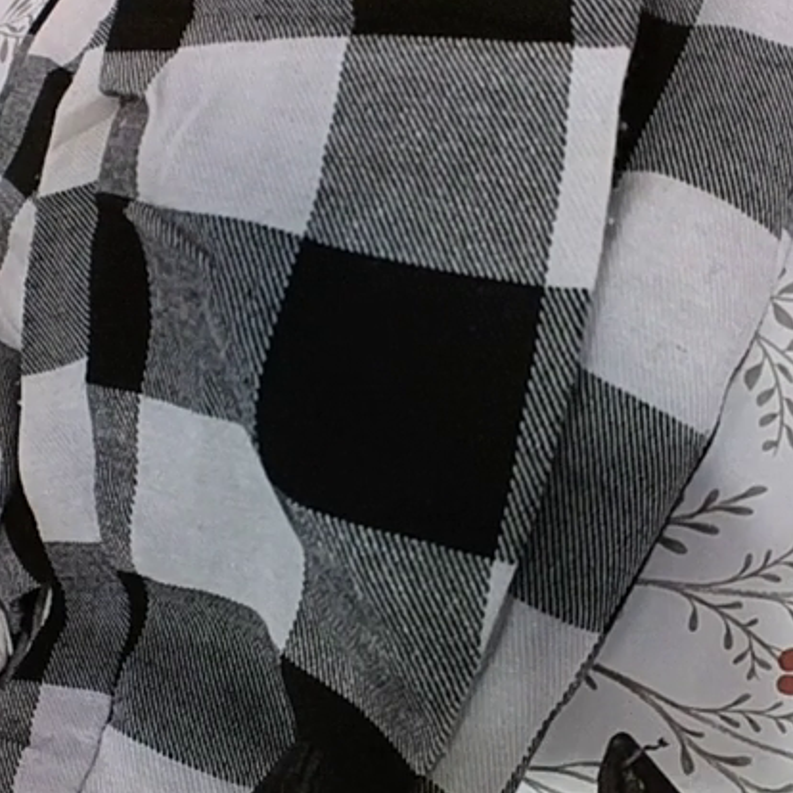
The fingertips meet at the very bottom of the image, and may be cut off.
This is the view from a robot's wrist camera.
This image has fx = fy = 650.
> Am I to the right of the cloth at (x=297, y=389), meaning I should slide left?
[A] No
[B] Yes
B
> Suppose you drive the end effector forward by 2 cm. Would you still come up short of the cloth at (x=297, y=389)?
[A] No
[B] Yes
B
> Teleop check: in the wrist view, should I jog up or down to line up with the cloth at (x=297, y=389), and how far?
[A] up: 5.0 cm
[B] down: 5.0 cm
A
